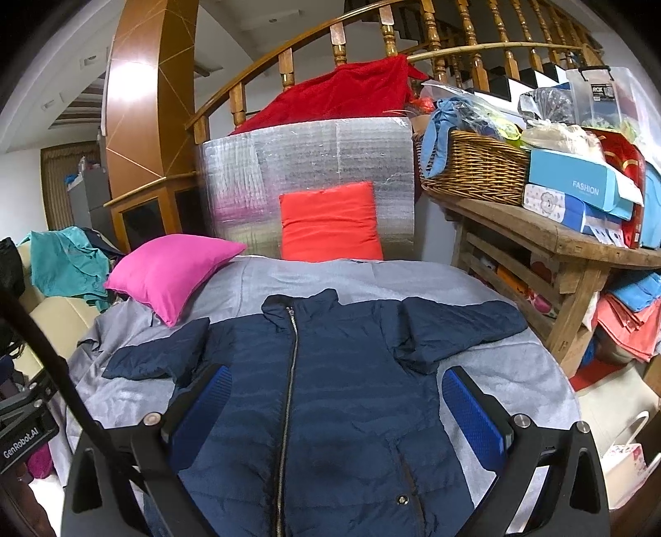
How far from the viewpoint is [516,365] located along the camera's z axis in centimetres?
38.6

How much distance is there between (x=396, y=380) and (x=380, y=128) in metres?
0.964

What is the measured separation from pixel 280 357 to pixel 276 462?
0.224 meters

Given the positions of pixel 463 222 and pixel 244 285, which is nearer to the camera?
pixel 244 285

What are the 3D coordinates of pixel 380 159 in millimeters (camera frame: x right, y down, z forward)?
(195, -557, 965)

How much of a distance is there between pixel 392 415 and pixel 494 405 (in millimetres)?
290

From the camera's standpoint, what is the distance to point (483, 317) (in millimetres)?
486

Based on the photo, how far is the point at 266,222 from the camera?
3.695 ft

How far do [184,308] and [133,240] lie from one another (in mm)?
635

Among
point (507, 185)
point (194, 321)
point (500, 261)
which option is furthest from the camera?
point (500, 261)

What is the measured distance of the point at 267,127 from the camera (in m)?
0.902

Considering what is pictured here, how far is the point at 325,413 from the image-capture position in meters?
0.342

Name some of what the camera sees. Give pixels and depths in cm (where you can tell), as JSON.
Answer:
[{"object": "orange cushion", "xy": [331, 223], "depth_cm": 98.0}, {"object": "wicker basket", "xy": [471, 169], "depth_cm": 61.4}, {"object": "blue box", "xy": [578, 182]}, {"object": "wooden bench", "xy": [537, 231], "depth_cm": 38.1}, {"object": "grey blanket", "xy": [508, 372], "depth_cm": 37.6}, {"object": "jacket", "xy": [331, 393], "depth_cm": 37.8}]

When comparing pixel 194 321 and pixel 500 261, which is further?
pixel 500 261

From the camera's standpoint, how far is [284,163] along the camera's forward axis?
0.990m

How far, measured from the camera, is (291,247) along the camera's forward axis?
97.3 cm

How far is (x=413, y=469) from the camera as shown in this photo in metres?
0.248

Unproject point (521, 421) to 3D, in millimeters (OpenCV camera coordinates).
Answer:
(64, 45, 61)
